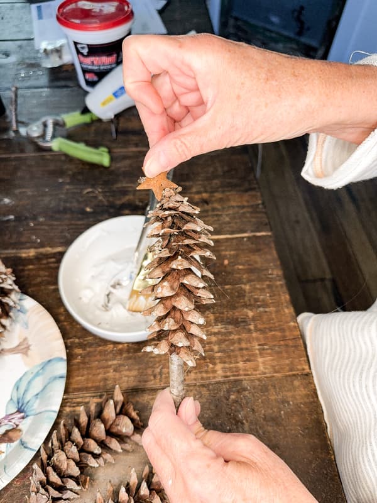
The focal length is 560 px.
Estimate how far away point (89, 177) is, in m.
0.64
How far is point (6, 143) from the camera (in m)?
0.68
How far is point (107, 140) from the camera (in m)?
0.69
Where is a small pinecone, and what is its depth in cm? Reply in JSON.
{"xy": [178, 277], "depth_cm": 40.2}
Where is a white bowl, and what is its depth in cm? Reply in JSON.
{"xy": [97, 276], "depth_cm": 55.1}
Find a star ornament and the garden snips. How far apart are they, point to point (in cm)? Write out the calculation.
Star ornament: pixel (156, 184), depth ≈ 44.9 cm
Garden snips: pixel (58, 141), depth ≈ 66.2 cm
Offset across the image ≈ 14.8 cm
Depth offset = 66.2 - 44.9 = 21.3 cm
Total distance = √(offset across the image² + depth offset²) = √(14.8² + 21.3²) = 25.9 cm
